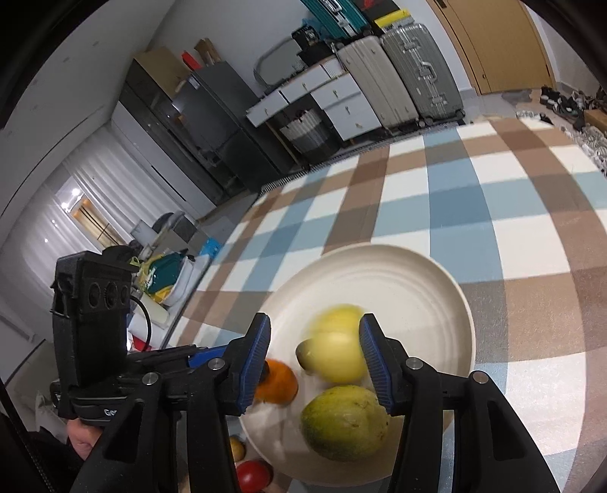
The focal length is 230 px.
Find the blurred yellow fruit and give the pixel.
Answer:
(337, 352)

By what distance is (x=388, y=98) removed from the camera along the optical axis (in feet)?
4.938

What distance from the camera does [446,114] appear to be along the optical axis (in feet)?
4.543

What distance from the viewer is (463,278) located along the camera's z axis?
0.629 ft

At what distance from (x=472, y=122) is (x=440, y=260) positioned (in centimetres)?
172.6

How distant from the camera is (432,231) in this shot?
251 millimetres

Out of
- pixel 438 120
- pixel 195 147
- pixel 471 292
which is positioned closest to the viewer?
pixel 471 292

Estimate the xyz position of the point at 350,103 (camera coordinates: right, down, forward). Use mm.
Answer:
(317, -1397, 1695)

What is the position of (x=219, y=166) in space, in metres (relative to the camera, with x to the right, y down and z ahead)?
(-1.523, -1.535, 3.294)

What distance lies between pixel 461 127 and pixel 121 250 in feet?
9.364

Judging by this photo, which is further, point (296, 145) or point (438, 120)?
point (296, 145)

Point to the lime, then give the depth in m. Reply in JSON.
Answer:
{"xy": [345, 421], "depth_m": 0.116}

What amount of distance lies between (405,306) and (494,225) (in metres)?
0.140

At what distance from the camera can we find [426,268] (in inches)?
7.76

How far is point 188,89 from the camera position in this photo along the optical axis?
6.386 ft

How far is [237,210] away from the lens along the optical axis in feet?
10.246

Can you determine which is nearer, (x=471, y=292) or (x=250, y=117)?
(x=471, y=292)

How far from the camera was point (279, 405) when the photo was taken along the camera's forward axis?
0.651 feet

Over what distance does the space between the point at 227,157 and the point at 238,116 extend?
70.1 centimetres
